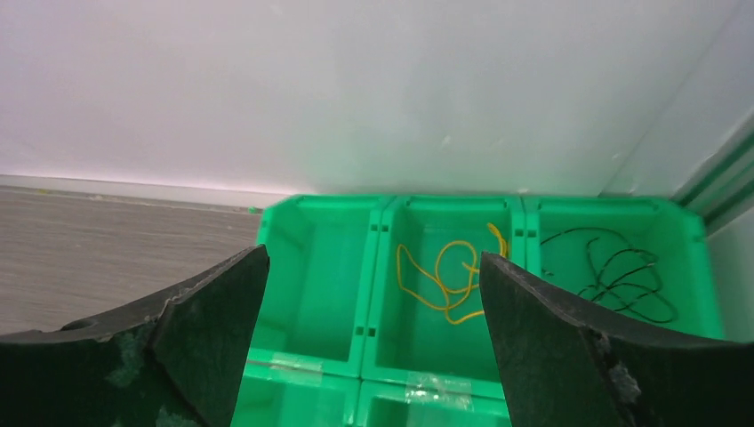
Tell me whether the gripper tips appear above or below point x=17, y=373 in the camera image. above
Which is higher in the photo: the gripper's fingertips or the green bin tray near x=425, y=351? the gripper's fingertips
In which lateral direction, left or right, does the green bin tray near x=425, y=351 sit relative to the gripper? right
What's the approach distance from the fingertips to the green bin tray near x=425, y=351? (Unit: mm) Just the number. 49
